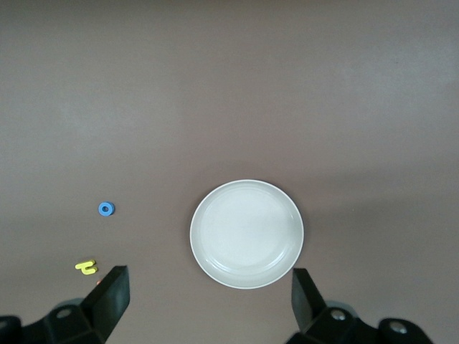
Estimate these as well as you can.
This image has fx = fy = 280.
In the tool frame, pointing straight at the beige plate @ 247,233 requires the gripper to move down.
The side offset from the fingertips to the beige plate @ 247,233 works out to 4.3 cm to the right.
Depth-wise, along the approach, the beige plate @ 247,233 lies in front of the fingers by 33.2 cm.
